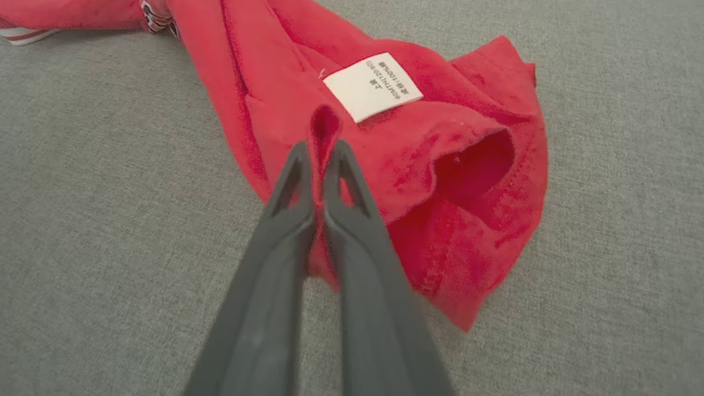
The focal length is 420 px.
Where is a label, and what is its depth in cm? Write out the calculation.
Position in the image: (373, 87)
Opposite edges: (339, 100), (407, 73)
Size in pixels = sqrt((407 - 339)^2 + (100 - 73)^2) = 73 px
True size ≈ 3.0 cm
Distance from the camera = focal length * true size / size in pixels = 420 * 3.0 / 73 = 17.3 cm
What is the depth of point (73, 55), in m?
0.28
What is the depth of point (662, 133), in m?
0.20
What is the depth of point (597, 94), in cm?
21.9
